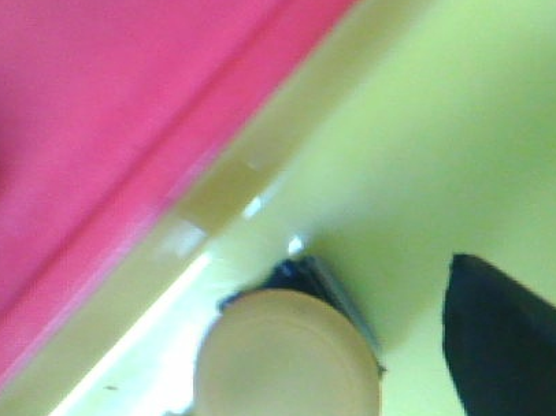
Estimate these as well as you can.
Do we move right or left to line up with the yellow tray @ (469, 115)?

Right

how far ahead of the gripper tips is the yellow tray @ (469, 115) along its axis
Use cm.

9.4 centimeters

